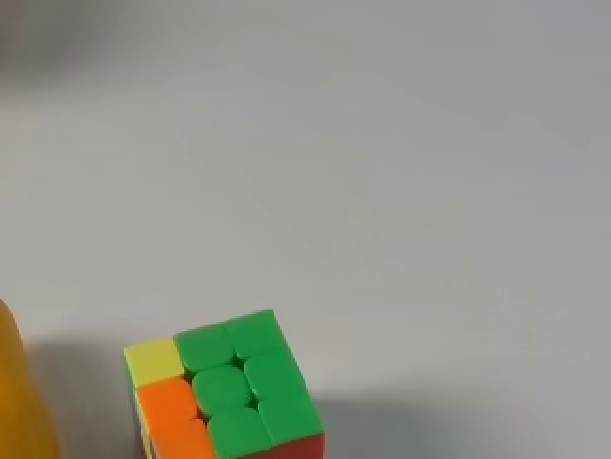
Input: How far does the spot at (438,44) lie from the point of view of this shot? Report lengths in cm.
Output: 62.8
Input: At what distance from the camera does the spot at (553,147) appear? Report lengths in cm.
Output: 57.8
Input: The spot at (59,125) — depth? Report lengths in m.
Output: 0.566
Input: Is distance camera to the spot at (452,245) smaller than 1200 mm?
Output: yep
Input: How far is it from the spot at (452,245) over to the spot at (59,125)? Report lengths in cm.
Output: 20.2
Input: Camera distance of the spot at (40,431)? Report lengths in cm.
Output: 38.4
